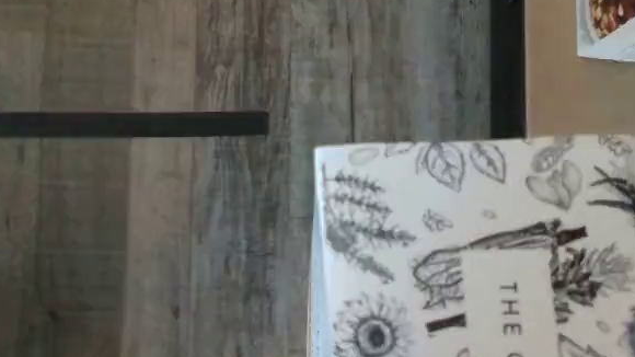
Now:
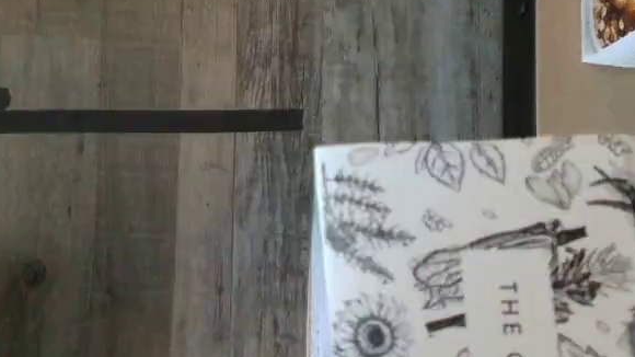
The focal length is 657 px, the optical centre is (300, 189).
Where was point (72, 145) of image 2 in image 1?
[12, 151]
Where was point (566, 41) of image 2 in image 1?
[559, 32]
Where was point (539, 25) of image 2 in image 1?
[528, 15]
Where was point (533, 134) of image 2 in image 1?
[524, 135]
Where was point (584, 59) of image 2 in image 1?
[579, 53]
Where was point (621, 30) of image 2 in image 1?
[620, 16]
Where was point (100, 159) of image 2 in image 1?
[42, 166]
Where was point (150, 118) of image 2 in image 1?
[99, 121]
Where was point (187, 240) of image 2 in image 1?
[140, 256]
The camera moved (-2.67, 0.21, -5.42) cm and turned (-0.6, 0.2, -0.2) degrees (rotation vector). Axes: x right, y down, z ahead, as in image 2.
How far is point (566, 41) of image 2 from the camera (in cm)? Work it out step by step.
Match in image 1: (559, 32)
Lens distortion: small
Corrected for the turn = (559, 32) rotated by (0.6, -0.2, 0.2) degrees = (558, 26)
Disparity in y = 26 − 41 = -15 px
Pixels from centre = 26 − 189 = -163 px
Depth = (focal length × move down − pixels from centre × move ahead) / disparity = (657 × 0.21 − (-163) × (-5.42)) / (-15) = (137.97 − 883.46) / (-15) = -745.49 / (-15) = 49.7 cm
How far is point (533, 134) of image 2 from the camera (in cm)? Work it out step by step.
Match in image 1: (524, 135)
Lens distortion: small
Corrected for the turn = (524, 135) rotated by (0.6, -0.2, 0.2) degrees = (522, 129)
Disparity in x = 522 − 533 = -11 px
Pixels from centre = 522 − 300 = 222 px
Depth = (focal length × move right − pixels from centre × move ahead) / disparity = (657 × (-2.67) − 222 × (-5.42)) / (-11) = (-1754.19 − (-1203.24)) / (-11) = -550.95 / (-11) = 50.1 cm
